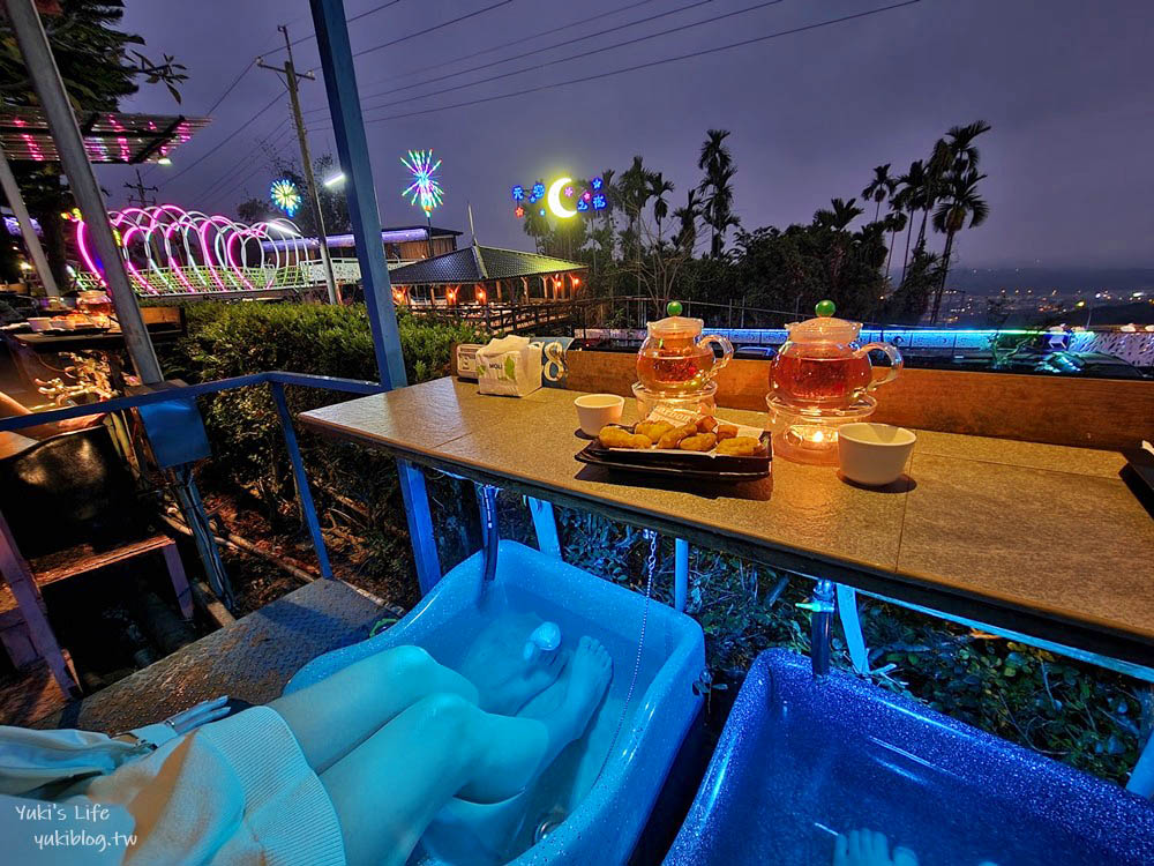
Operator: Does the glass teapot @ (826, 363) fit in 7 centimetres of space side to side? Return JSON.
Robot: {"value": false}
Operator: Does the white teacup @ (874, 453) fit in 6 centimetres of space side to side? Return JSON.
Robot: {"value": false}
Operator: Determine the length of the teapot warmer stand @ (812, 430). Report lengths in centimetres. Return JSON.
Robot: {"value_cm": 13.3}
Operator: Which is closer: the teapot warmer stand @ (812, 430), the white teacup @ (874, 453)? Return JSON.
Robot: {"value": "white teacup"}
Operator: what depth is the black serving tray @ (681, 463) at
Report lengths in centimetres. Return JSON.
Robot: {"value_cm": 62.3}
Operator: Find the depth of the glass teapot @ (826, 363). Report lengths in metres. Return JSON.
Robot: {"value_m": 0.674}
